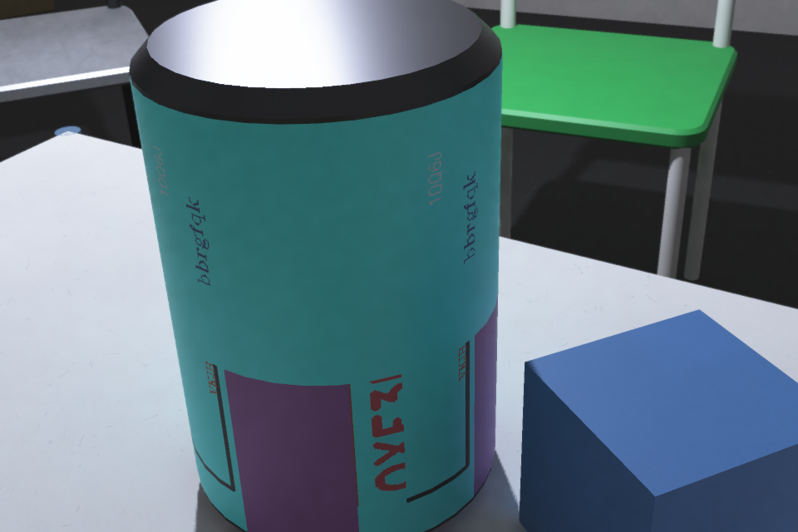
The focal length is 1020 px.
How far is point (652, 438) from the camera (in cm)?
19.2
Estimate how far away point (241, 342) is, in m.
0.201
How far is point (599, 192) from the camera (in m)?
2.305
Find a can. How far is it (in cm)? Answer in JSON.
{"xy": [330, 253], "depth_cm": 18.6}
